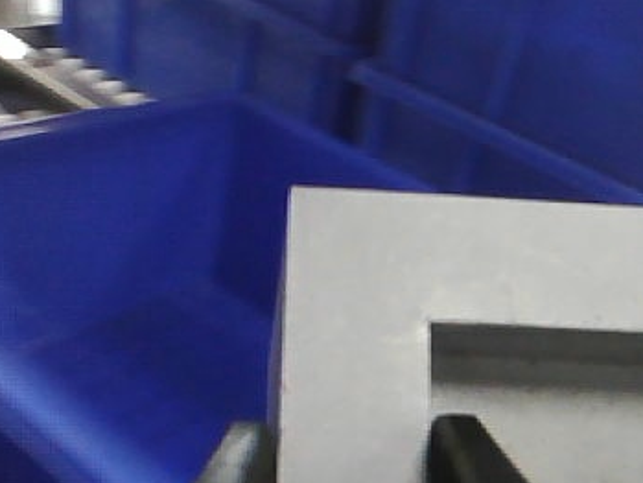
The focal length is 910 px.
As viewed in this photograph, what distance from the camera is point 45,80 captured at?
106.4 centimetres

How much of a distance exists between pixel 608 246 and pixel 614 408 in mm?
24

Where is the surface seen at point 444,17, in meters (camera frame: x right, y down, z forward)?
(0.103, -0.186, 0.764)

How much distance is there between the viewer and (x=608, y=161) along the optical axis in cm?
69.8

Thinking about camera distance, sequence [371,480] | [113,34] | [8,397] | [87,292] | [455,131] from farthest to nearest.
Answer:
[113,34] > [455,131] > [87,292] > [8,397] > [371,480]

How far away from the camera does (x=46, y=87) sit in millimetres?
1051

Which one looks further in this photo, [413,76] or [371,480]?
[413,76]

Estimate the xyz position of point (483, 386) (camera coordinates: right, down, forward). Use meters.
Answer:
(0.023, 0.021, 0.132)

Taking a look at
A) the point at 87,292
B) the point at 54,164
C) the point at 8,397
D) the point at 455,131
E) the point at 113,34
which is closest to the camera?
the point at 8,397

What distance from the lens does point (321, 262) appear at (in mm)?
128

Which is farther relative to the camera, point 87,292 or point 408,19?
point 408,19

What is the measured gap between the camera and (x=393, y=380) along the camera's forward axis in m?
0.121

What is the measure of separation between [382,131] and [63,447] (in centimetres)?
53.6

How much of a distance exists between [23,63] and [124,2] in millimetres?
145

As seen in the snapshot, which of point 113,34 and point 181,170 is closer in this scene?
point 181,170

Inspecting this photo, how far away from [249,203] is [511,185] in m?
0.216

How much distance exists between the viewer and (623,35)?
666mm

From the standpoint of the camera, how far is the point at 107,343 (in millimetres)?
683

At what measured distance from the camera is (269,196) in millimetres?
696

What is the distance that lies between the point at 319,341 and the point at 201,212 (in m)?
0.612

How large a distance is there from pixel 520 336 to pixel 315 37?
0.766 m

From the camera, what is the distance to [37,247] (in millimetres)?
611

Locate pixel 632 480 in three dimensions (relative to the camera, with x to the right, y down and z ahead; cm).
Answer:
(4.4, 3.4, 12.8)
